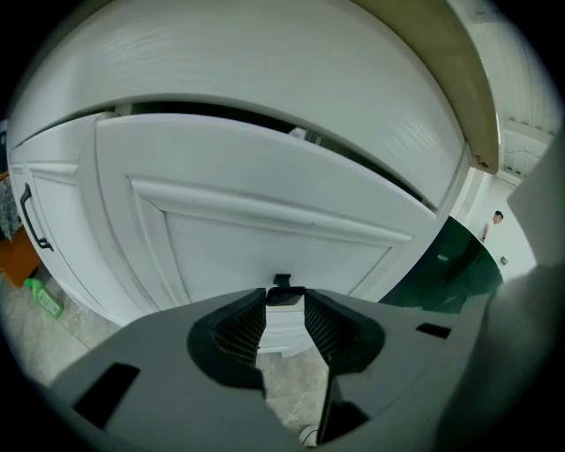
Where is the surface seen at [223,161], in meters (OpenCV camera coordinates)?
(-0.027, -0.029, 0.054)

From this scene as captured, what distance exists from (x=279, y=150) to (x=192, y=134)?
39 mm

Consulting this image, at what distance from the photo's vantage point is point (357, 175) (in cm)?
6.8

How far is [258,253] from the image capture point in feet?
0.33

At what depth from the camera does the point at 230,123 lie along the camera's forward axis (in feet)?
0.15

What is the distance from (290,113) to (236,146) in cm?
2.8

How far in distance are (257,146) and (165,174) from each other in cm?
4.8

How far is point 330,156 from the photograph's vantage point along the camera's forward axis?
61 mm

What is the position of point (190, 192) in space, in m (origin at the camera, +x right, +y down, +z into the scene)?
(-0.047, -0.016, 0.058)

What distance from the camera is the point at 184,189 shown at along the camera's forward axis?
0.06 m

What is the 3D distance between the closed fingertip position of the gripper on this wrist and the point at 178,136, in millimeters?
126

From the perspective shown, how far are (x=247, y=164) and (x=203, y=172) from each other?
22 mm

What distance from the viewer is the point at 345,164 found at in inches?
2.51

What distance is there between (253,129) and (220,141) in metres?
0.01

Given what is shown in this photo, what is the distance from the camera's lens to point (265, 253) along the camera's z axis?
9.9cm

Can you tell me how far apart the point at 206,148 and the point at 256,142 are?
2.3 cm

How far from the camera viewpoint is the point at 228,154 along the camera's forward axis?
5.3 centimetres

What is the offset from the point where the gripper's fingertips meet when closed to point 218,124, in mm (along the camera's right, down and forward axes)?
(-35, -95, -65)

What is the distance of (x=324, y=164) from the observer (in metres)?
0.06

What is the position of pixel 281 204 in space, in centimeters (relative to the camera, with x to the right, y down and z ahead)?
(-0.1, -1.0, 6.7)
